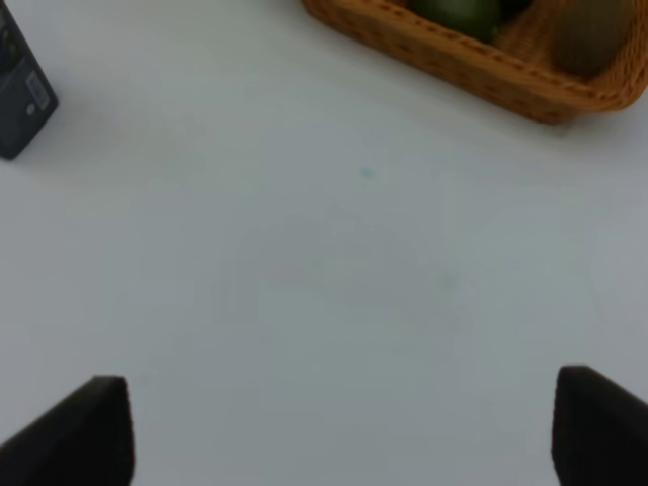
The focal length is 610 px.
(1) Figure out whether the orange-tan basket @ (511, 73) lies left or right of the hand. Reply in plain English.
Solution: Relative to my fingers, the orange-tan basket @ (511, 73) is on my right.
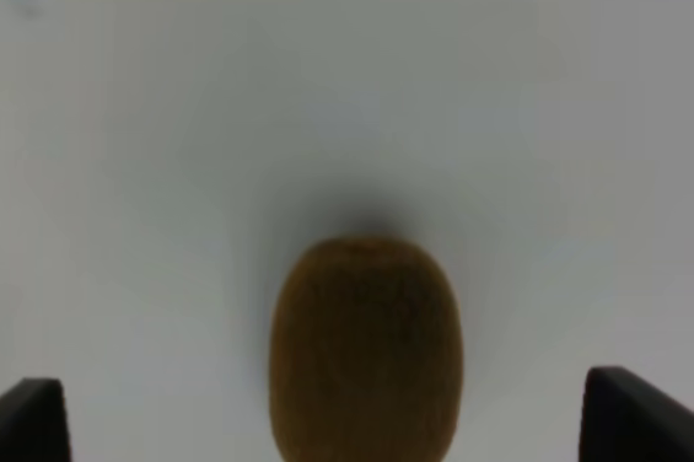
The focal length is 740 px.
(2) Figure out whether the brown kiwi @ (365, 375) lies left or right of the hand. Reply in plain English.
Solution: Relative to my fingers, the brown kiwi @ (365, 375) is on my right.
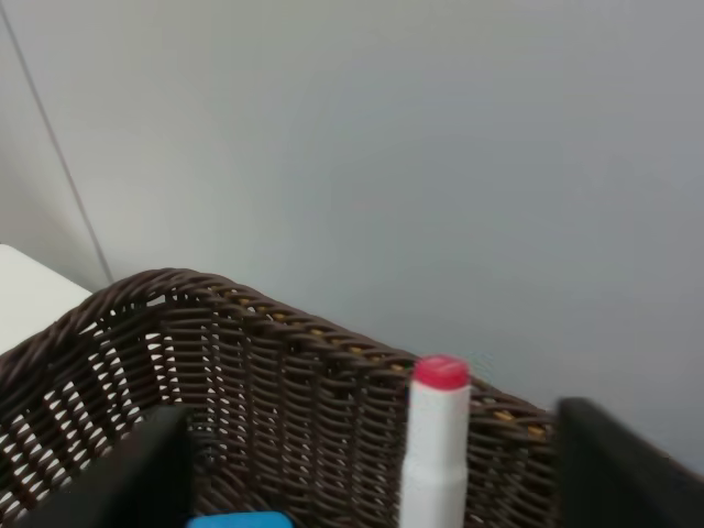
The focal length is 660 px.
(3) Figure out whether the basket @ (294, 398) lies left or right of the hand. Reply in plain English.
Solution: Relative to my fingers, the basket @ (294, 398) is on my left.
